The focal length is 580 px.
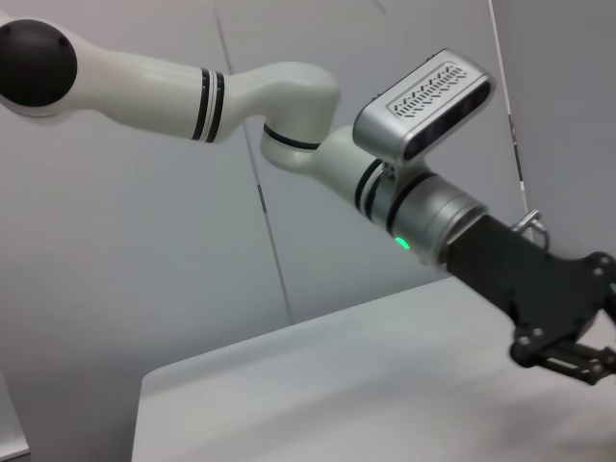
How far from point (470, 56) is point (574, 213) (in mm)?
308

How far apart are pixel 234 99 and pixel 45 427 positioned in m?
0.658

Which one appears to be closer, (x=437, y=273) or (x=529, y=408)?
(x=529, y=408)

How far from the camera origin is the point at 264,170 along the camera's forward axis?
3.041 ft

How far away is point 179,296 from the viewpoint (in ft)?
3.022

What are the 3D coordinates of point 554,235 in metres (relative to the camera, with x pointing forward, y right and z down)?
(0.959, 0.392, 0.005)

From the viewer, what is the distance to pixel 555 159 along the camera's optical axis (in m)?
0.908

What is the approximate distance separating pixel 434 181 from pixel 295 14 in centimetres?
54.4

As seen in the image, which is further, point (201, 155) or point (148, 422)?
point (201, 155)

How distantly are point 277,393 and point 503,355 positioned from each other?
0.886 feet

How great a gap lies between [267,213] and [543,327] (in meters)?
0.599

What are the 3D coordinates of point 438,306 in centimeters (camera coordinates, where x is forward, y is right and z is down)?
(88.1, 18.7, 11.2)

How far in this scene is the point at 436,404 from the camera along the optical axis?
601mm

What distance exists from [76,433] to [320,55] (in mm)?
700

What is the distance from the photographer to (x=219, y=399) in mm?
727

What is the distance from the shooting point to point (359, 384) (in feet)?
2.244

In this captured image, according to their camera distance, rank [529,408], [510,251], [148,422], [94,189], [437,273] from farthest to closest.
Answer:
1. [437,273]
2. [94,189]
3. [148,422]
4. [529,408]
5. [510,251]

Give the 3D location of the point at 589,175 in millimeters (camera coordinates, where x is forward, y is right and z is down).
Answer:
(845, 395, -82)

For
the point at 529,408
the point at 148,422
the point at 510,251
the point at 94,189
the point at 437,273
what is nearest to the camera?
the point at 510,251

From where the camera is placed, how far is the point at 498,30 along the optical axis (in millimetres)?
967

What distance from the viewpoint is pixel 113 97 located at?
479mm

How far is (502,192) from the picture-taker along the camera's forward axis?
1020mm

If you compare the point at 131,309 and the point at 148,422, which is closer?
the point at 148,422
